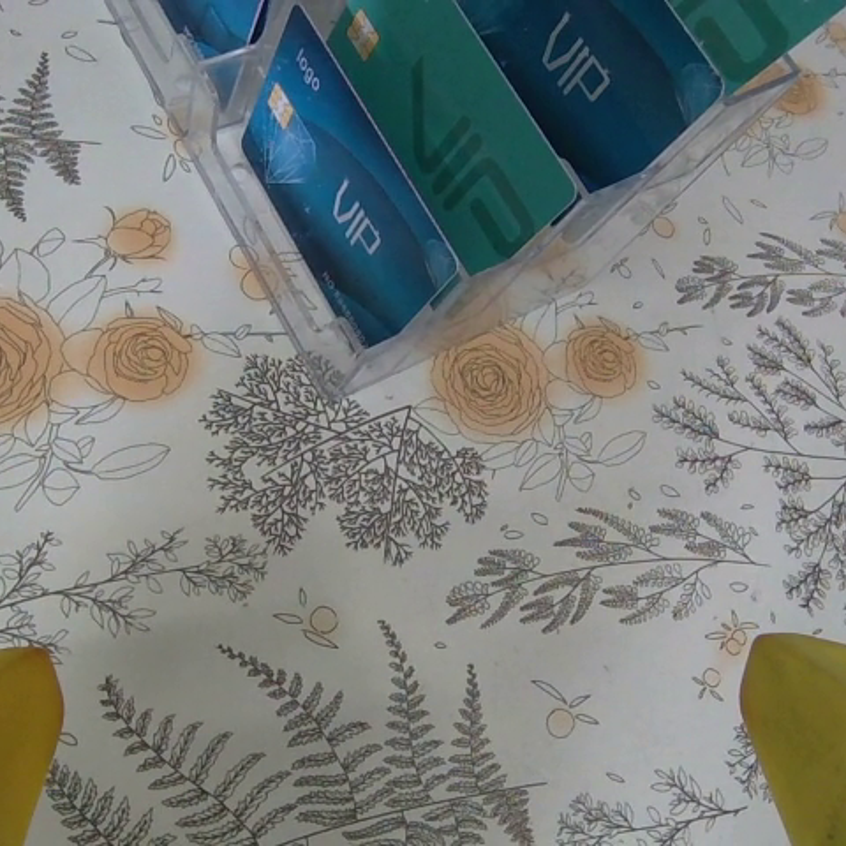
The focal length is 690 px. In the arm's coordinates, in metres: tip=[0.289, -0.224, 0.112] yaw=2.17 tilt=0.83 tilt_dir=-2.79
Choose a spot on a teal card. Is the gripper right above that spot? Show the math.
Teal card: at (460, 124)
Spot straight below the gripper: (304, 672)
Error right in the picture ~ 0.026 m
Error up in the picture ~ 0.127 m
Picture right, in the arm's axes = (cos(yaw), sin(yaw)) = (cos(2.17), sin(2.17)) = (-0.564, 0.826)
Picture up, in the arm's axes = (-sin(yaw), cos(yaw)) = (-0.826, -0.564)
Move = error right * picture right + error up * picture up = 0.026 * (-0.564, 0.826) + 0.127 * (-0.826, -0.564) = (-0.120, -0.050) m
New position = tip + move = (0.289, -0.224) + (-0.120, -0.050) = (0.169, -0.274) m
Length of the move = sqrt((-0.120)**2 + (-0.050)**2) = 0.130 m
Lined up (within 0.02 m)? 0.130 >= 0.02, so no
